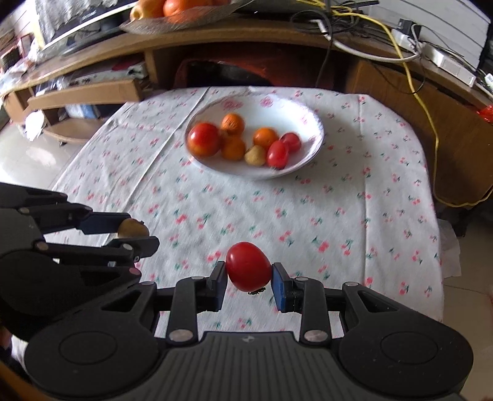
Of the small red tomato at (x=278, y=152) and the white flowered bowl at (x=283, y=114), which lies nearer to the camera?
It's the small red tomato.
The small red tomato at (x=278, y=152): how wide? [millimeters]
I'd estimate 25 mm.
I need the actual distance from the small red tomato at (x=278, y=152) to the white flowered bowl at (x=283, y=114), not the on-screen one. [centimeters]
10.7 cm or so.
